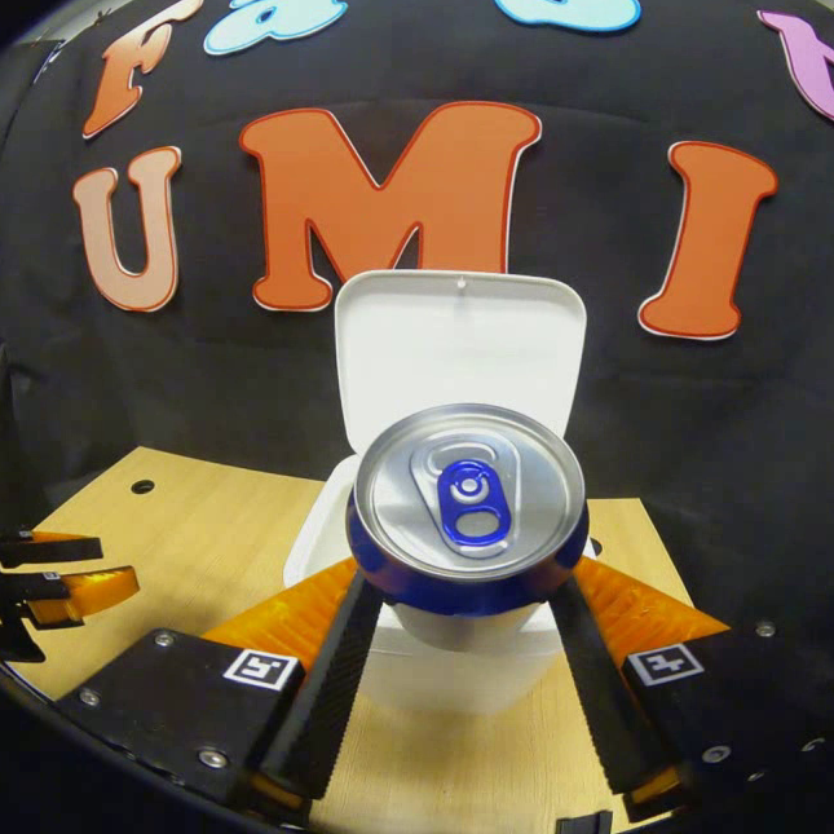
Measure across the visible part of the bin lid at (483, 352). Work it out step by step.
Physical size ≈ 18.5 cm
Edges: (338, 364), (582, 345)
Apparent size = √((582 − 338)² + (364 − 345)²) = 245 px
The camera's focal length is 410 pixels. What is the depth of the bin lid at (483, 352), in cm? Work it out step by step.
Depth = focal length × physical size / apparent size = 410 × 18.5 / 245 = 31.0 cm
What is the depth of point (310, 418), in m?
0.611
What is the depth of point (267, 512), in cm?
62.5
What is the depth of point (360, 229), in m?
0.427
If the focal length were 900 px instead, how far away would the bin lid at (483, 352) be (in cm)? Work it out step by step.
Depth = focal length × physical size / apparent size = 900 × 18.5 / 245 = 68.0 cm
